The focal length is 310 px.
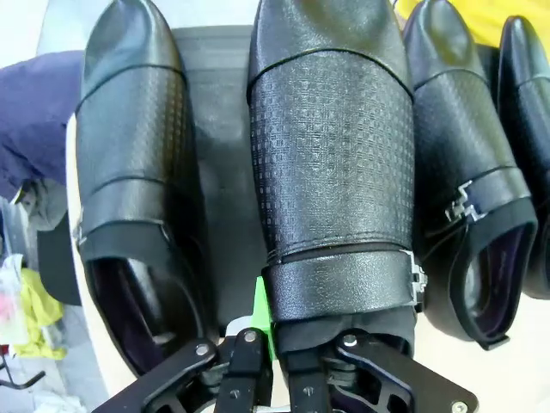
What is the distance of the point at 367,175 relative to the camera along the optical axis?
105 mm

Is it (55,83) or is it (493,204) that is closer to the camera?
(493,204)

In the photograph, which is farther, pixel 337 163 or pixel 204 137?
pixel 204 137

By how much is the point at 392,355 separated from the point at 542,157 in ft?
0.768

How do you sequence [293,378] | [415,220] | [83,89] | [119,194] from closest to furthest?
[293,378], [119,194], [83,89], [415,220]

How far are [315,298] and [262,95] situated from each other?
77 millimetres

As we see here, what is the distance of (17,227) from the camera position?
1.095 metres

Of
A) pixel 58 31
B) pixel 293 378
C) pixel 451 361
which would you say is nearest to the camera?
pixel 293 378

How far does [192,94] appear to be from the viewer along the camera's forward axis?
0.209 metres

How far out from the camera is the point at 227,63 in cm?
20.9

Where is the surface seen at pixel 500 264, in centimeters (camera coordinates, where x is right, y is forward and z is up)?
(17.7, 20.0, -4.1)

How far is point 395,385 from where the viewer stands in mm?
75

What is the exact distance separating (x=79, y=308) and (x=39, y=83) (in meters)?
1.113

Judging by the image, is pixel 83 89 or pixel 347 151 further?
pixel 83 89

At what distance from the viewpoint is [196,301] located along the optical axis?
15.7 cm

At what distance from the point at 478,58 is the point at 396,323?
21.0 centimetres

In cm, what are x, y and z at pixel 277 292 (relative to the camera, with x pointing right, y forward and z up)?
(0.0, 10.5, -2.8)

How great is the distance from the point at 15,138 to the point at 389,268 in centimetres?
77.3

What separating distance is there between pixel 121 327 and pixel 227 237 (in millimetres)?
104

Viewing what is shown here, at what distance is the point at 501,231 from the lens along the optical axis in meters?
0.155

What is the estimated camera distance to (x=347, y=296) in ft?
0.316

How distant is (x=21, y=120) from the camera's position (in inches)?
18.98

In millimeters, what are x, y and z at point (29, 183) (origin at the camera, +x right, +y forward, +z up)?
(-686, 667, 79)
